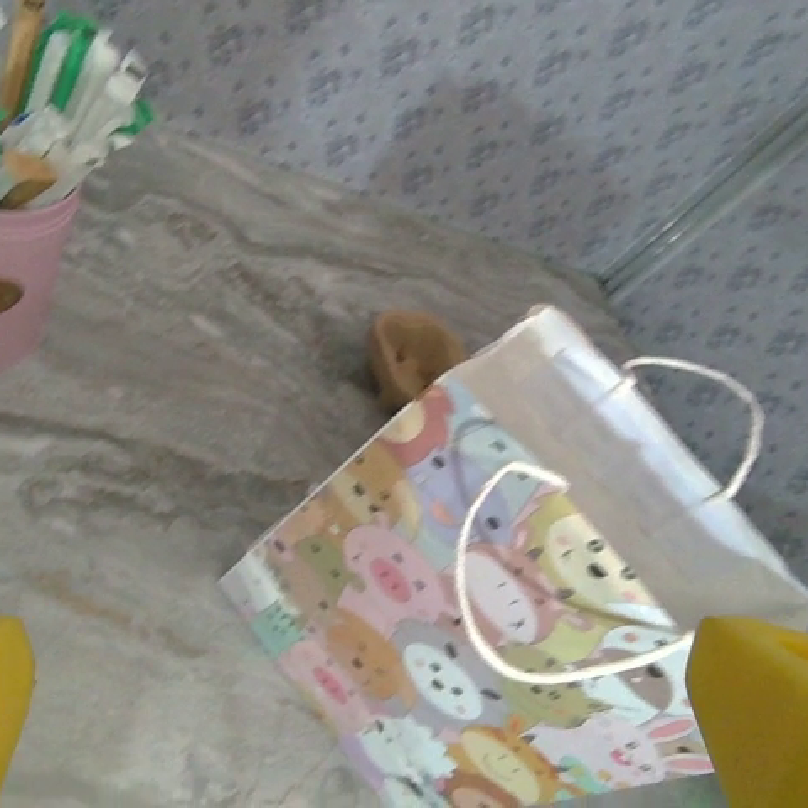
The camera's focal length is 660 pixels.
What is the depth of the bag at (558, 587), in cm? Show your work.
Physical span ≈ 20.5 cm
Opposite edges: (408, 405), (710, 770)
Apparent span = √((710 − 408)² + (770 − 405)²) = 474 px
Depth = focal length × physical span / apparent span = 660 × 20.5 / 474 = 28.5 cm
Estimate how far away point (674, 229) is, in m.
1.01
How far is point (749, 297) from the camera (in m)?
0.92
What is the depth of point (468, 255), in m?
0.89
